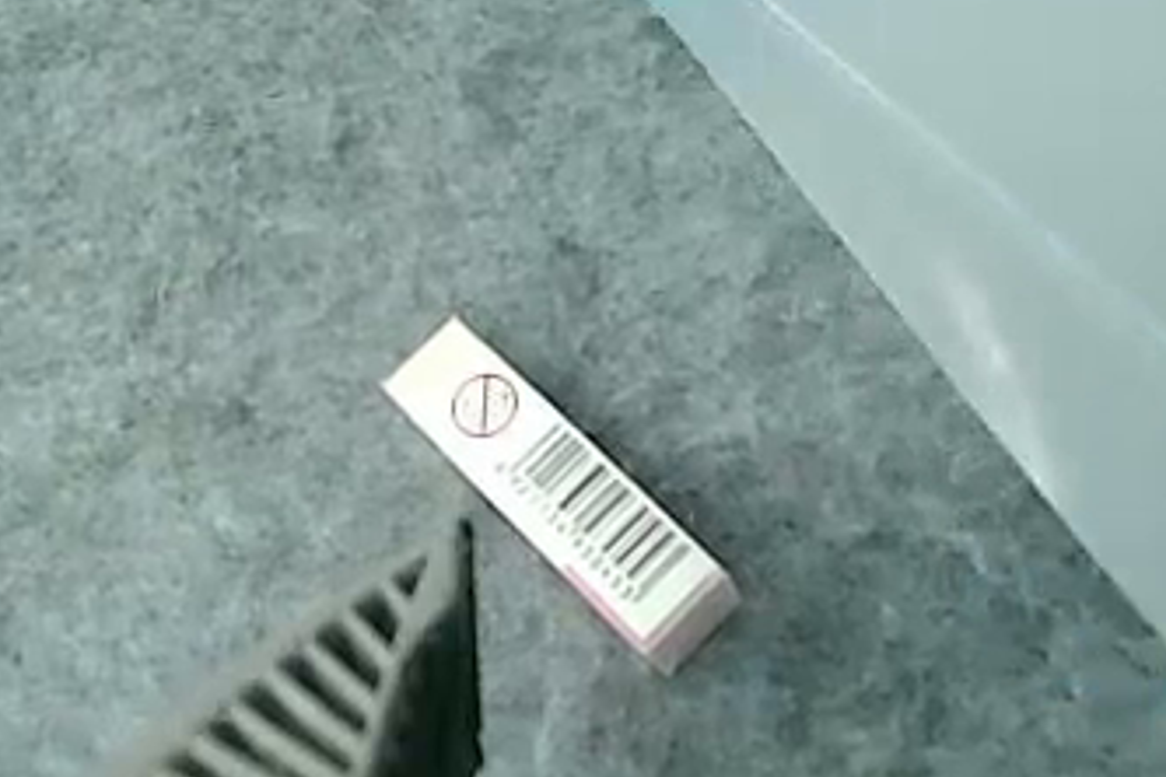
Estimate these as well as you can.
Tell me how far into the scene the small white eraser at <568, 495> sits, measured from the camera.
Maybe 0.231 m.
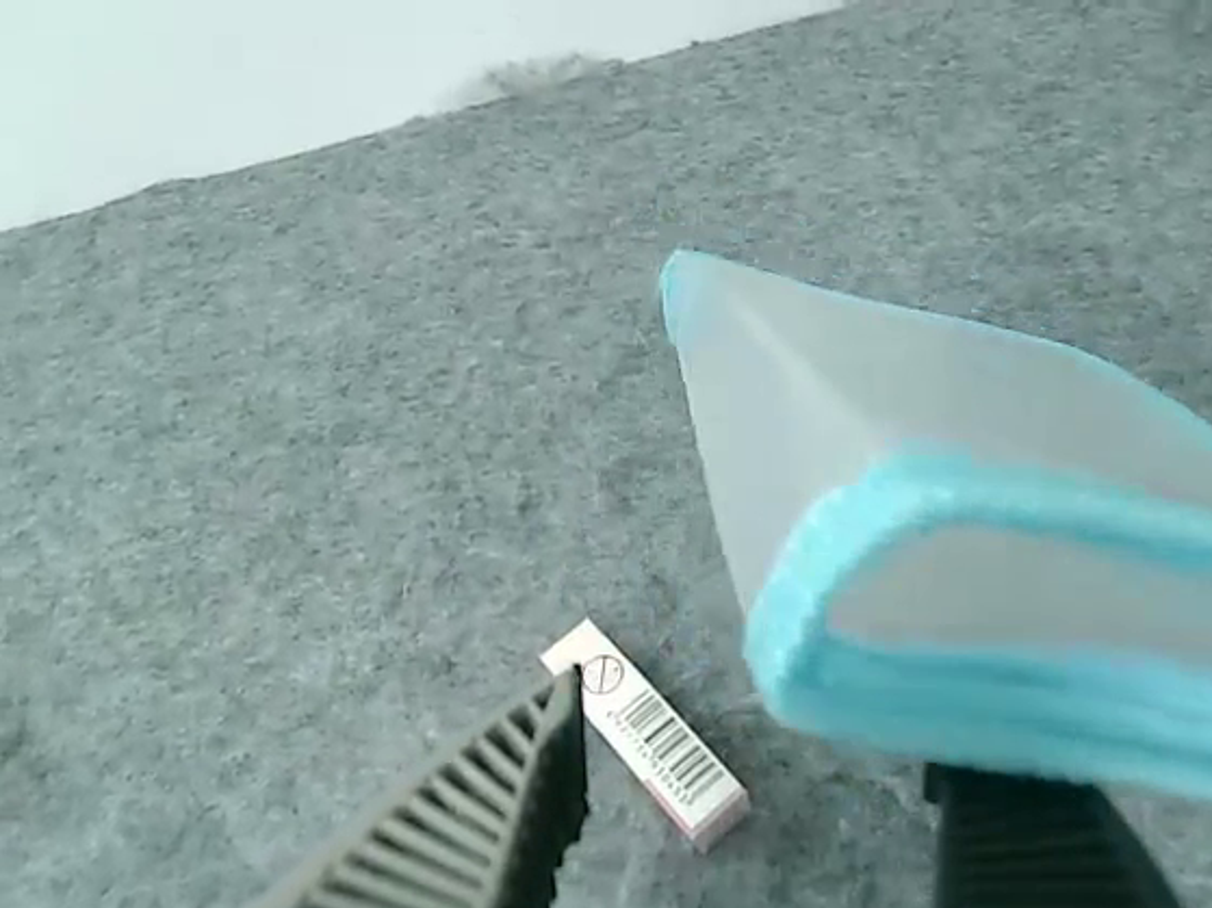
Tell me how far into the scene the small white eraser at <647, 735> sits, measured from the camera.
Maybe 0.230 m.
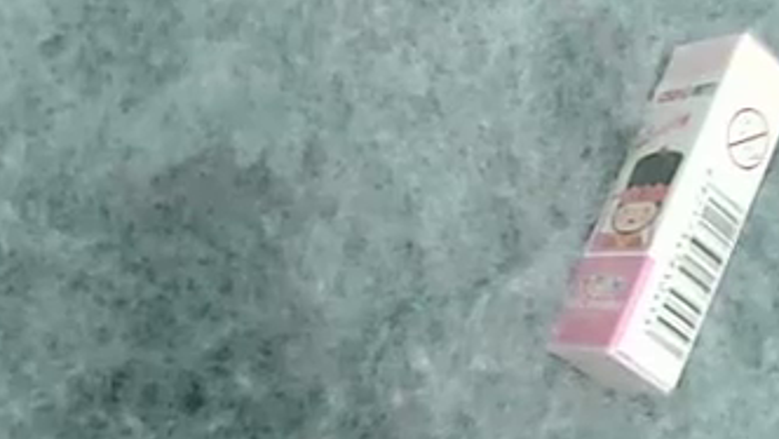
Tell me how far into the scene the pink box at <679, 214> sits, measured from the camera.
Maybe 0.199 m.
